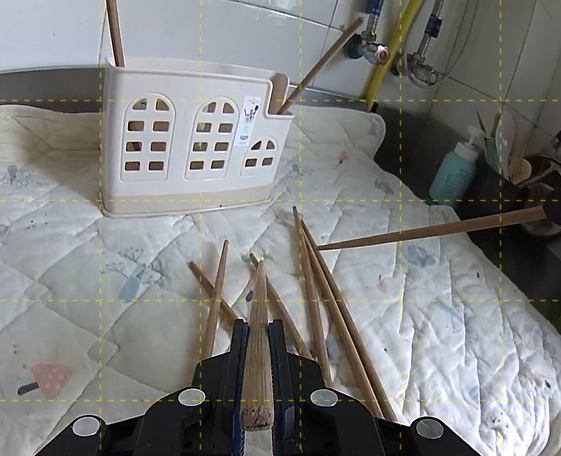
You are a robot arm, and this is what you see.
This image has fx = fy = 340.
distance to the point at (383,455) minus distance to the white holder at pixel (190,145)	-24.2cm.
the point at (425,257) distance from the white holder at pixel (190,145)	29.7cm.
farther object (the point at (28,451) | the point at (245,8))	The point at (245,8).
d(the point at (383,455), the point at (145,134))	28.5cm.
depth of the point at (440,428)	6.2cm.
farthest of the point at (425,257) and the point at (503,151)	The point at (503,151).
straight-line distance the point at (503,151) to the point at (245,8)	49.0cm.
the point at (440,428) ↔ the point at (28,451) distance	19.2cm.
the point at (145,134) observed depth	27.1cm.
